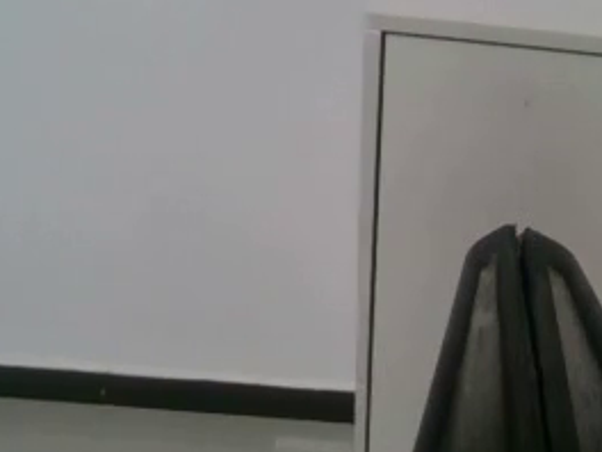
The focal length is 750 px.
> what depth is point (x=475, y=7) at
Relative to the camera, point (x=475, y=7) sits at a depth of 45.5 cm.
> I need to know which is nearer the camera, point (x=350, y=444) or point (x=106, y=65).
Point (x=350, y=444) and point (x=106, y=65) differ in depth, and the closer of them is point (x=106, y=65).
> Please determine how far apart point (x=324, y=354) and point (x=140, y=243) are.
Measured point to point, point (x=324, y=354) and point (x=140, y=243) are 31.0 cm apart.
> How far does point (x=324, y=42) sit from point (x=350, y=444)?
The vector from point (x=350, y=444) to point (x=324, y=42) has a length of 67.6 cm.
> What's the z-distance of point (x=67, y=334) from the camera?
The camera depth at point (x=67, y=334) is 120.2 cm.
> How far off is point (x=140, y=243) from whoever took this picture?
The camera sees point (x=140, y=243) at a depth of 105.3 cm.
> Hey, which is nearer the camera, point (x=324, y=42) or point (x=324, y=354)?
Looking at point (x=324, y=42) and point (x=324, y=354), what sits nearer the lens is point (x=324, y=42).
